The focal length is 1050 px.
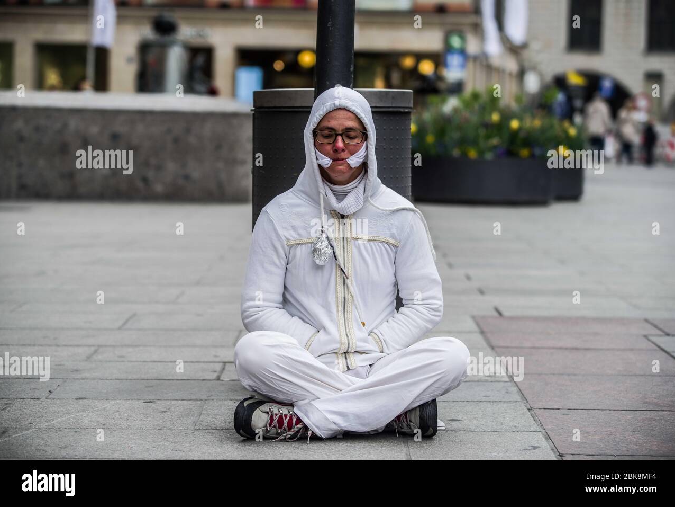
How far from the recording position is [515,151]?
48.4 feet

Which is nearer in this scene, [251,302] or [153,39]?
[251,302]

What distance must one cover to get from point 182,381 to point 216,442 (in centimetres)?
101

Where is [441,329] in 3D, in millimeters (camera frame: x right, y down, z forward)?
(615, 450, 6202)

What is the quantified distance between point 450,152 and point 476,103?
1.45 metres

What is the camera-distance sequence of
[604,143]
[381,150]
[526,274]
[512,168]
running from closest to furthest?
[381,150]
[526,274]
[512,168]
[604,143]

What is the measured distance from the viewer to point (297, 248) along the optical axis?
4067 millimetres

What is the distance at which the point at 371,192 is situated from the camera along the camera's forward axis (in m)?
4.11

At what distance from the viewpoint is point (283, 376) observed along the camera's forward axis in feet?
12.8

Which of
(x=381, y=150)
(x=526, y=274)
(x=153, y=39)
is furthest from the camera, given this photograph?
(x=153, y=39)

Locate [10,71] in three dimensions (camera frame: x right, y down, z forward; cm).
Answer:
(-990, -551, 3181)

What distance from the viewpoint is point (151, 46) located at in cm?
1707

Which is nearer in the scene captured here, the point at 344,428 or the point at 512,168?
the point at 344,428

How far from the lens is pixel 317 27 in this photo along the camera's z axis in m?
4.86

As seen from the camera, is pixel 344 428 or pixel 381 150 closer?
pixel 344 428

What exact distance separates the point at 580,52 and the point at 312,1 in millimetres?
22085

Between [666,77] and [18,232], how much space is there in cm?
4268

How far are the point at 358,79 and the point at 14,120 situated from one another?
18177mm

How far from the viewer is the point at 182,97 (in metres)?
14.5

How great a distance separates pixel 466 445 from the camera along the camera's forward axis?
394cm

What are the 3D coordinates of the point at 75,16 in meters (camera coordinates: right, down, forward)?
(-7.80, -7.07, 31.29)

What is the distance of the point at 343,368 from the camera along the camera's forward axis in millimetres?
4023

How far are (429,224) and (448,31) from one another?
63.6 feet
